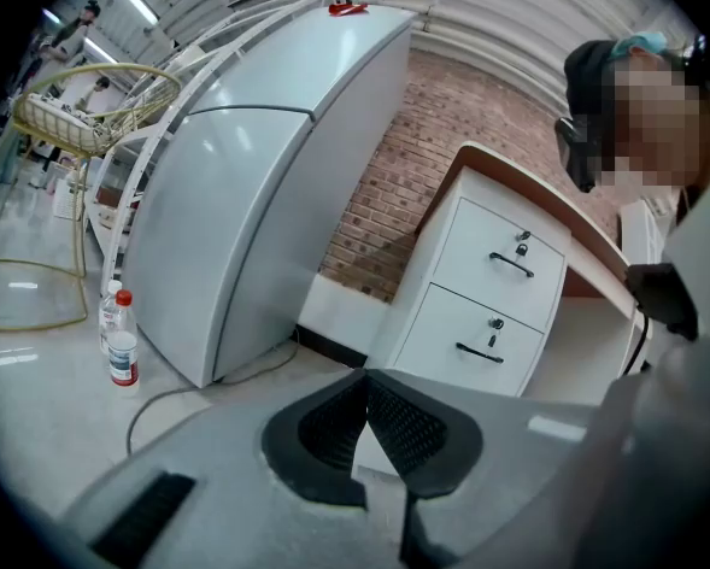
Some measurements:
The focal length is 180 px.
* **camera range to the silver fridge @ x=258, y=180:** 0.29 m
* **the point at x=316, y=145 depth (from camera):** 0.38 m
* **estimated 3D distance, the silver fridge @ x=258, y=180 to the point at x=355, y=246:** 0.62 m
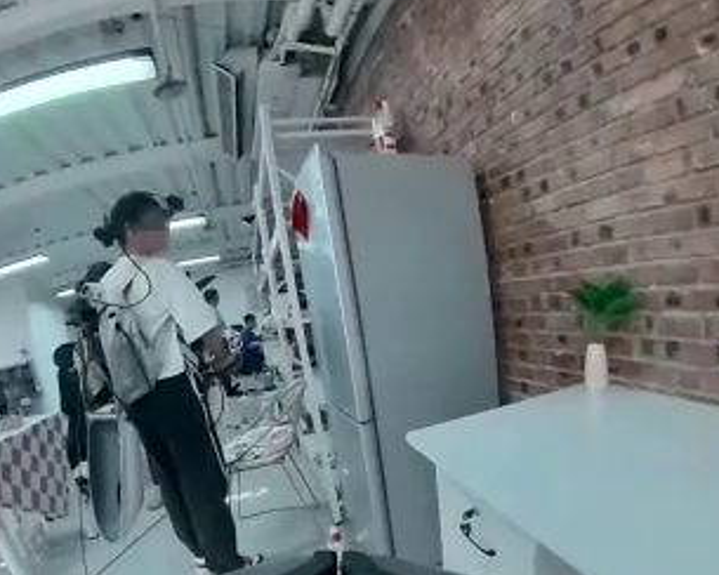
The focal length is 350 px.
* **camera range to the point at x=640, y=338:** 0.75 m
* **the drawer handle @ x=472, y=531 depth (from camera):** 0.56 m
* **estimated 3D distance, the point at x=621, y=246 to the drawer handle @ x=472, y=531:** 0.76 m
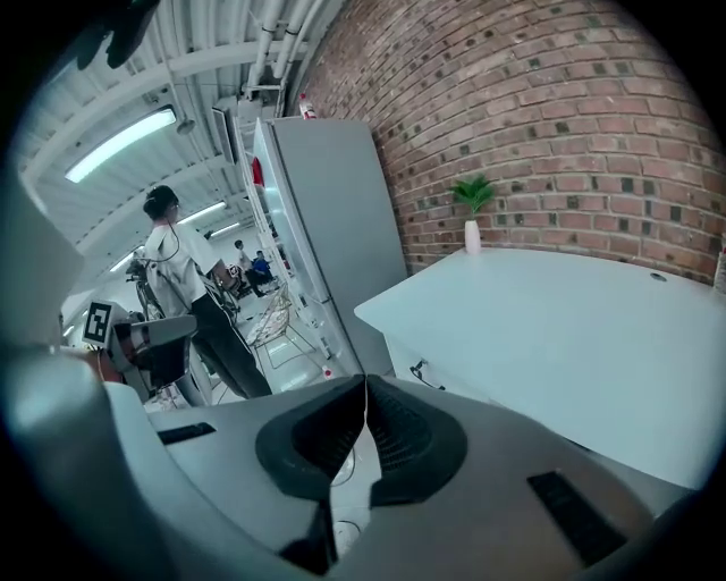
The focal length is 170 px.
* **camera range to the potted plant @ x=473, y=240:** 0.56 m
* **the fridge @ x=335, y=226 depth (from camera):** 0.71 m
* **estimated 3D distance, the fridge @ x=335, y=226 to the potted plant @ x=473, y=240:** 0.56 m
